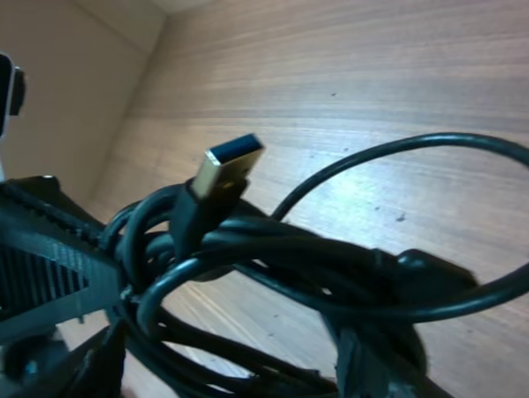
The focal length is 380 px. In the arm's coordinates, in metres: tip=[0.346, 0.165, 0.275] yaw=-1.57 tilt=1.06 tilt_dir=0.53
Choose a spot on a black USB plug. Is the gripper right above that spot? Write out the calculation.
Black USB plug: pixel (213, 190)
Where the gripper would land: (482, 367)
Error right in the picture ≈ 0.009 m, ignoring height (the point only appears left of the landing spot because of the viewpoint)
Error up in the picture ≈ 0.034 m
Picture right, in the arm's axes = (cos(yaw), sin(yaw)) = (cos(-1.57), sin(-1.57)) = (0.001, -1.000)
Picture up, in the arm's axes = (-sin(yaw), cos(yaw)) = (1.000, 0.001)
Move = error right * picture right + error up * picture up = 0.009 * (0.001, -1.000) + 0.034 * (1.000, 0.001) = (0.034, -0.009) m
Goal = tip + move = (0.346, 0.165) + (0.034, -0.009) = (0.380, 0.156) m
Length of the move = sqrt(0.034^2 + (-0.009)^2) = 0.035 m
Lined up (within 0.02 m)? 0.035 >= 0.02, so no
